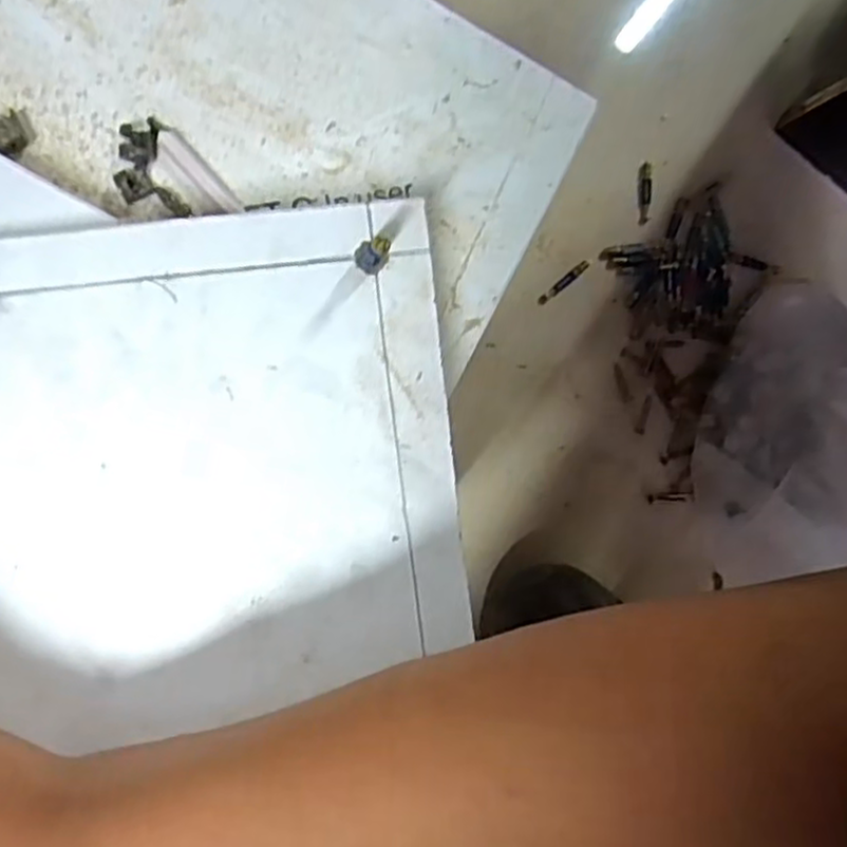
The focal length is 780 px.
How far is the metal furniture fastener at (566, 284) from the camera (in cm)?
54.9
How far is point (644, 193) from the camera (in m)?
0.545
